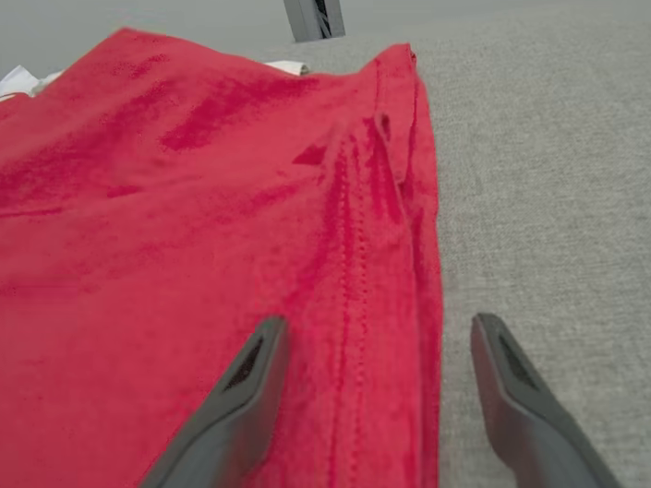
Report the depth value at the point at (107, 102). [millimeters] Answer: Looks like 210 mm.
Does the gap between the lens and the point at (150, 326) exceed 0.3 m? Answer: No
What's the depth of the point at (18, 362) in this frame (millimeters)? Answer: Approximately 127 mm.
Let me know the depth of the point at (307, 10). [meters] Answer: The camera is 0.583 m from the point at (307, 10).
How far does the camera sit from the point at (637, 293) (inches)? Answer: It's 4.3 in away.
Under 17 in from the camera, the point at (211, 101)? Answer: Yes
